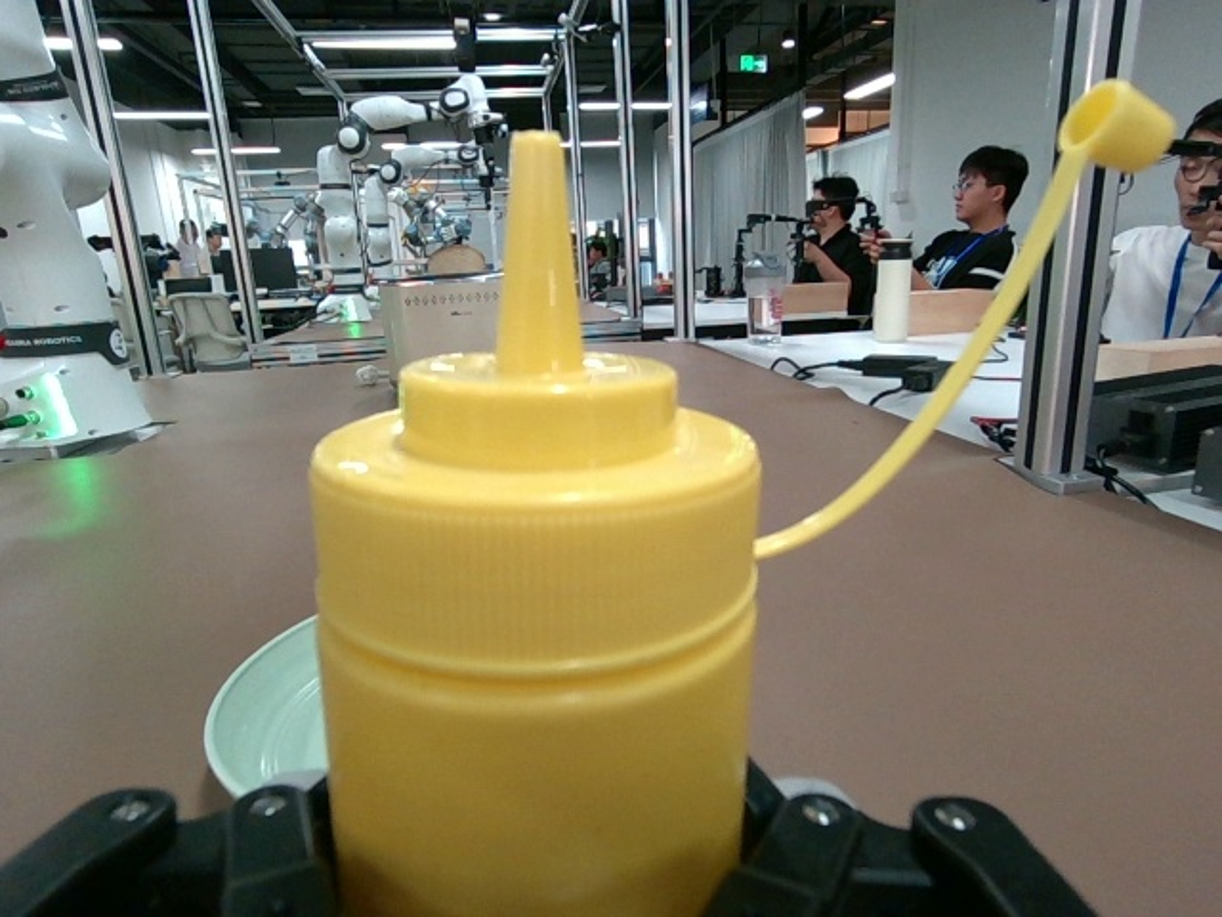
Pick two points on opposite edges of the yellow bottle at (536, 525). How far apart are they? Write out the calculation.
True span: about 5.1 cm
Endpoints: (316, 525), (755, 525)
Apparent span = 755 - 316 = 439 px
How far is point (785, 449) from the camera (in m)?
0.748
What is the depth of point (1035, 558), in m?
0.463
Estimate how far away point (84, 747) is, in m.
0.320
